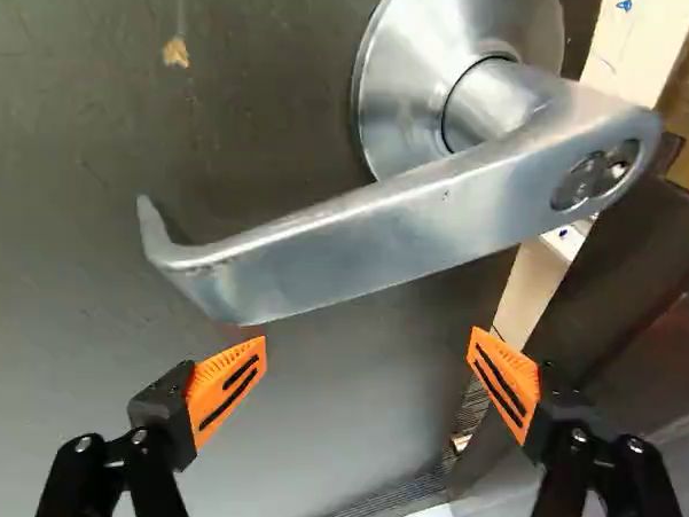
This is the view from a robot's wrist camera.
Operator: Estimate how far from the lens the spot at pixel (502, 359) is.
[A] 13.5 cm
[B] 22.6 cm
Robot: A
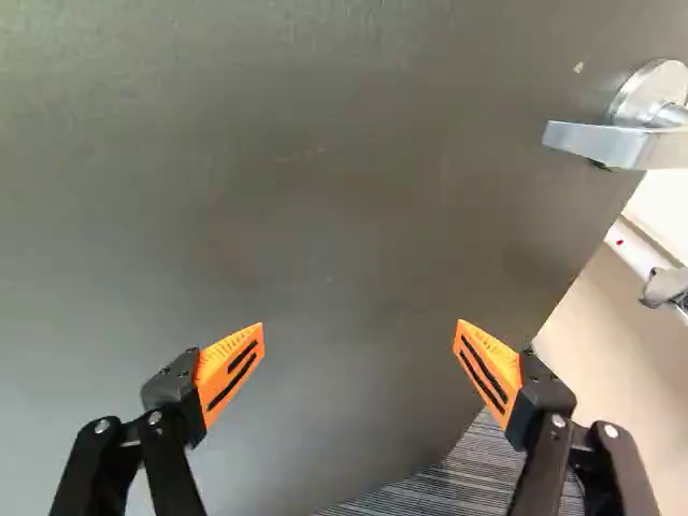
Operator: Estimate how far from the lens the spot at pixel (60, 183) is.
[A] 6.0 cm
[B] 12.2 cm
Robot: B
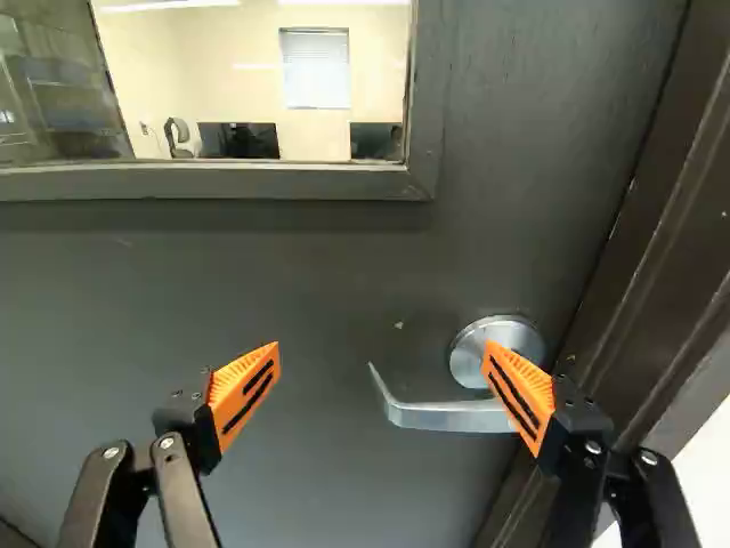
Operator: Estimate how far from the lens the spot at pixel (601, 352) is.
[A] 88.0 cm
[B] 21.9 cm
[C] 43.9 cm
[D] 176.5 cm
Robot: B
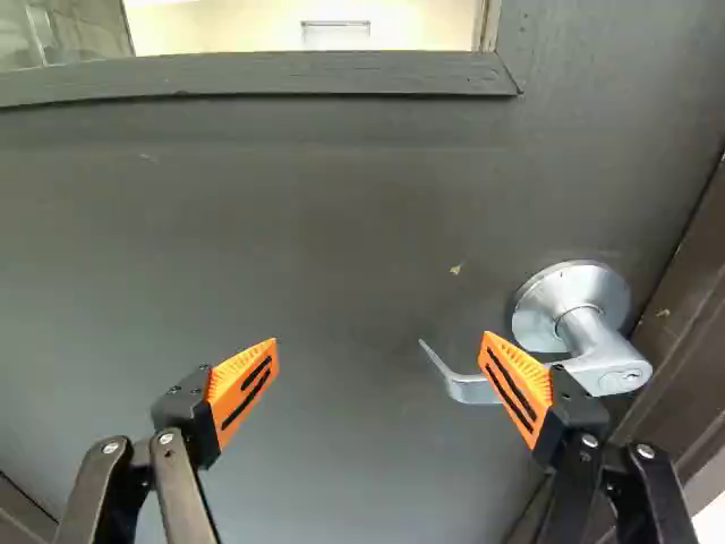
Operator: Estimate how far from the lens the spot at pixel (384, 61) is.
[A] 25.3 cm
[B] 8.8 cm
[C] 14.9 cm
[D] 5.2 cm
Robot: C
